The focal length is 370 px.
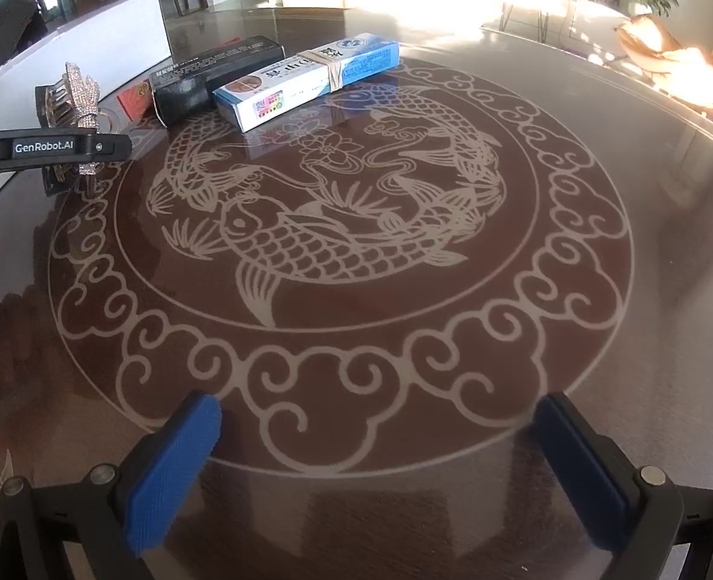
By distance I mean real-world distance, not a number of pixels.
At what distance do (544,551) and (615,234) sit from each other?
151 mm

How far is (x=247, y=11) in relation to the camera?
49.5cm

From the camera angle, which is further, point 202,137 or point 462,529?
point 202,137

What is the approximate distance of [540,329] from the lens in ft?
0.420

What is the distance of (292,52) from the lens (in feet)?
1.032

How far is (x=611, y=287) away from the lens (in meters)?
0.137

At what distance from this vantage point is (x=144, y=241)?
6.49 inches

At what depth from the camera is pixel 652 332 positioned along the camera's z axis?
12.2cm

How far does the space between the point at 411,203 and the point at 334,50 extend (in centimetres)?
16.1

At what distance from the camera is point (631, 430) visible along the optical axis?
10.0cm

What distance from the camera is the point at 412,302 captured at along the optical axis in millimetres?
138

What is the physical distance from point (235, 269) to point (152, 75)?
20.4cm

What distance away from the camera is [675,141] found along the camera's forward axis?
0.720 feet

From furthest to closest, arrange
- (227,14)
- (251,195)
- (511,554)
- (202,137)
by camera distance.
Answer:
(227,14) → (202,137) → (251,195) → (511,554)

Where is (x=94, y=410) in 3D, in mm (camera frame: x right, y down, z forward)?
(-105, 47, 115)

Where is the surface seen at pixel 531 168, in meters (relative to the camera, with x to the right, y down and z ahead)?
(0.098, -0.069, 0.185)

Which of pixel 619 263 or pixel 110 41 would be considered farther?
pixel 110 41

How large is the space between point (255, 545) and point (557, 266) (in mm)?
157

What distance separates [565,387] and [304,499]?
95 mm

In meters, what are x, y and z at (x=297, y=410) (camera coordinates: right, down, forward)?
(-0.020, 0.039, 0.116)

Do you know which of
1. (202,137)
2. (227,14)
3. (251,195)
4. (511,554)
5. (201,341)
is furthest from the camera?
(227,14)

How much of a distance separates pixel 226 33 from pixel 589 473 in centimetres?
56.8
